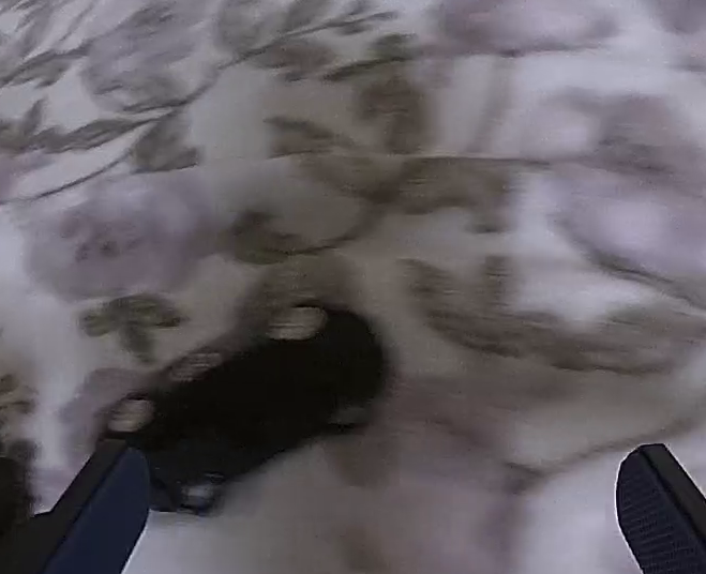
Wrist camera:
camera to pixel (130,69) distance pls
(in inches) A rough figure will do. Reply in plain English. From where the picture was taken, pixel (130,69) is about 10 inches away.
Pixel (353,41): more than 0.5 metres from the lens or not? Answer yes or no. No
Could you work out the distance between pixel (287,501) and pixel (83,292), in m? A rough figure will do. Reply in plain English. Between pixel (287,501) and pixel (83,292), the distance is 0.10 metres.
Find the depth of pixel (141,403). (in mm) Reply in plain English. From where the picture was taken, pixel (141,403) is about 173 millimetres away.
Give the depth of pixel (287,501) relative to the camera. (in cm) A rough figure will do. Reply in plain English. Pixel (287,501) lies at roughly 16 centimetres from the camera.
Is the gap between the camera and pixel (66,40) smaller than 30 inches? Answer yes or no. Yes
